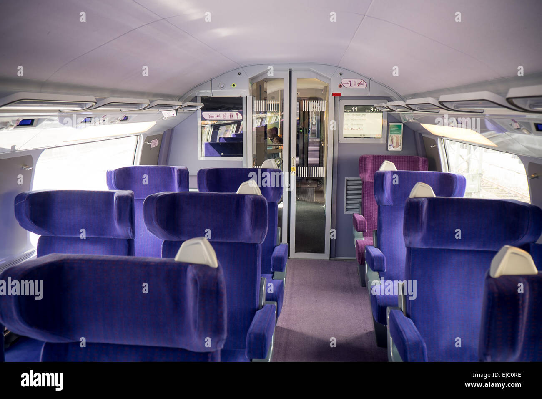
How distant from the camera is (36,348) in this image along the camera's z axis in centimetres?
330

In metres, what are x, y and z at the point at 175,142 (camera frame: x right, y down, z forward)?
(-1.54, -0.91, 6.27)

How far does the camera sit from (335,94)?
5.81 meters

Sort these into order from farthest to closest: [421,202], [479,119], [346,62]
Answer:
[346,62]
[479,119]
[421,202]

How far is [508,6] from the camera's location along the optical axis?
1.56 m

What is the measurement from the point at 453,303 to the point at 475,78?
1459 mm

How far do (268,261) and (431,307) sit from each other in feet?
5.74

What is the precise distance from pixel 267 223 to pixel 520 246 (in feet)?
5.07

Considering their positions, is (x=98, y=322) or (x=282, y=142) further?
(x=282, y=142)

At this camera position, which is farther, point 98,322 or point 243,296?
point 243,296

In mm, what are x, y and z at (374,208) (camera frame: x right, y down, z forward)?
(1400, 121, 5258)

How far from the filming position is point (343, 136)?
233 inches

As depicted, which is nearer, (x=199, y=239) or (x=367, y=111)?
(x=199, y=239)

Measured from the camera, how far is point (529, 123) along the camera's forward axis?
7.70ft

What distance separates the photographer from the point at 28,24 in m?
1.80

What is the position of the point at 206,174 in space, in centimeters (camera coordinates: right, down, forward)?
(-63, -25, 379)

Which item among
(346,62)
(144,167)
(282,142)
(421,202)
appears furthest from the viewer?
(282,142)

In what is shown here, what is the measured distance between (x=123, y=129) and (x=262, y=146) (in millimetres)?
2278

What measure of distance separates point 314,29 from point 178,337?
283cm

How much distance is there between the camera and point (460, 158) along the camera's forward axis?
485cm

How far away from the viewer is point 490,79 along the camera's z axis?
240 centimetres

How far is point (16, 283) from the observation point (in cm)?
124

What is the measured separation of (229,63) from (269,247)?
2.63 meters
